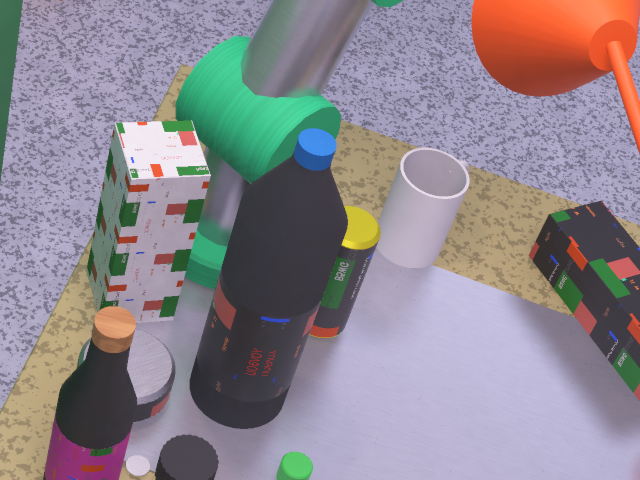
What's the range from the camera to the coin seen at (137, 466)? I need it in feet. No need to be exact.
4 feet.
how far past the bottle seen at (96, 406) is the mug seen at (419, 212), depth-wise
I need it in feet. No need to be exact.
1 foot.
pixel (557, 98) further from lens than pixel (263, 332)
Yes.
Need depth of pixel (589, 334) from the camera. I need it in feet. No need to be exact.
5 feet.
